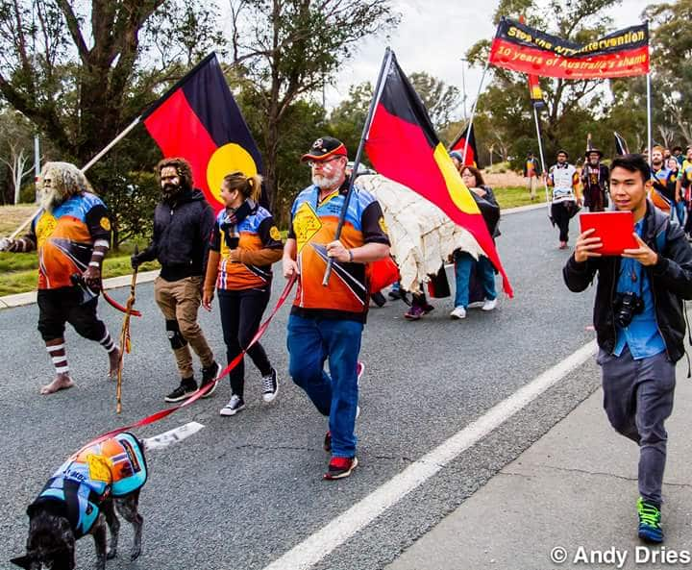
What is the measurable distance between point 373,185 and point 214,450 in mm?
4339

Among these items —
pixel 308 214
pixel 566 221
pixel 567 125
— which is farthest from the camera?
pixel 567 125

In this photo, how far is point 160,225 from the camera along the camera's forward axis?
572cm

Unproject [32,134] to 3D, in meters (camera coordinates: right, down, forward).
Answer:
(-6.62, -3.18, 16.31)

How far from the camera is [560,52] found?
497 inches

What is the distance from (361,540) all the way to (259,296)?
7.47ft

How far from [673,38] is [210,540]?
2450 inches

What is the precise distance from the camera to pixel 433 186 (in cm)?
520

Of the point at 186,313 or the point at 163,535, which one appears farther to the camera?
the point at 186,313

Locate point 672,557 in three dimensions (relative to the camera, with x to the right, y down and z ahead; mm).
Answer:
(1369, 1141, 3246)

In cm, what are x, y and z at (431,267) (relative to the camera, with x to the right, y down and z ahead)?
(90, -18, 815)

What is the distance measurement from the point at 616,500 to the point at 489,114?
158 ft

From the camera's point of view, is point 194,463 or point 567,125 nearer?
point 194,463

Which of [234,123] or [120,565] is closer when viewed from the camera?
[120,565]

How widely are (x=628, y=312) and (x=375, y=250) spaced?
1.33 m

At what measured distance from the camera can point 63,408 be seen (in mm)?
5703

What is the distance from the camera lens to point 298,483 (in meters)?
4.19

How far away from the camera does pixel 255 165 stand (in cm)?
675

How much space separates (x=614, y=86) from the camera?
49344 mm

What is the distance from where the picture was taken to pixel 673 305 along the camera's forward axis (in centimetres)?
350

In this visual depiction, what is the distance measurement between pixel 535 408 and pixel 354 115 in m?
41.8

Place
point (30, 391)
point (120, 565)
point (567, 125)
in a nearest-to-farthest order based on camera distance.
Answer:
point (120, 565), point (30, 391), point (567, 125)

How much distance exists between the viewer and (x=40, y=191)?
6.06 m
